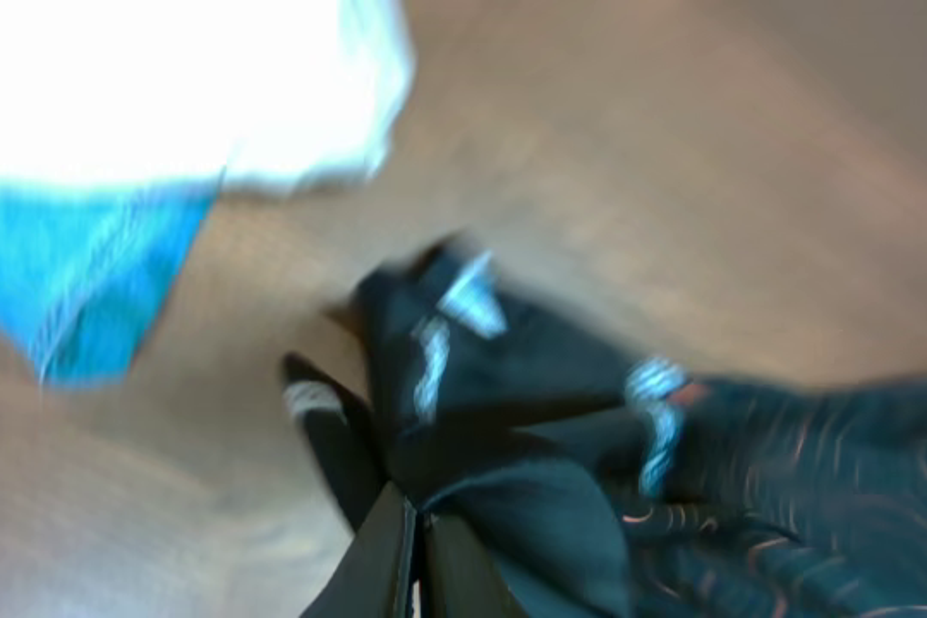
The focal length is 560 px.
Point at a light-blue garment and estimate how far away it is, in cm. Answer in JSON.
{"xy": [59, 258], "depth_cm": 32.6}
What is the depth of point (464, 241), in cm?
41.2
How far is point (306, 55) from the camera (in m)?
0.311
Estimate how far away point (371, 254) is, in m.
0.394
